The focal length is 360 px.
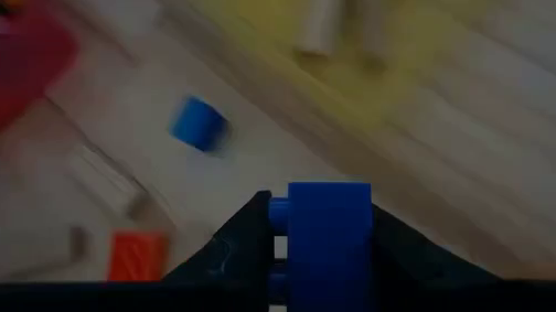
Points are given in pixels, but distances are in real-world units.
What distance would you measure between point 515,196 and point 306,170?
13.8cm

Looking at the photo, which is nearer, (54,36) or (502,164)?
(502,164)

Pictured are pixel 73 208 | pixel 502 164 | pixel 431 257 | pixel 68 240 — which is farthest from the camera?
pixel 73 208

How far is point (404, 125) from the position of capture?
0.838ft

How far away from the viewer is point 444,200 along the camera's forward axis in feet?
0.785

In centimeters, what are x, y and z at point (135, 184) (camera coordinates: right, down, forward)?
(-11.3, 2.3, 28.4)

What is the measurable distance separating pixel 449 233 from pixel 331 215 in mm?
185

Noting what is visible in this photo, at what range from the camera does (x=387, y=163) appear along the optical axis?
25.2 cm

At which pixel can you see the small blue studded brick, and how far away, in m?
[329,248], 0.082 m

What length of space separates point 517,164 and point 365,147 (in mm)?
98

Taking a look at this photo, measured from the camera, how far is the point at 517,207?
229 millimetres

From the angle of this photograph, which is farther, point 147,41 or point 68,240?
point 147,41

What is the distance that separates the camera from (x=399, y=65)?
0.869 feet

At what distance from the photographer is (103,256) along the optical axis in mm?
282

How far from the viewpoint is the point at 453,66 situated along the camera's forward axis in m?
0.257

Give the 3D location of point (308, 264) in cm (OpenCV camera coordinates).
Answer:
(0.7, 2.4, 8.1)

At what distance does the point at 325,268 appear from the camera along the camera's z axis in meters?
0.081

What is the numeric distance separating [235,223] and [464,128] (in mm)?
217
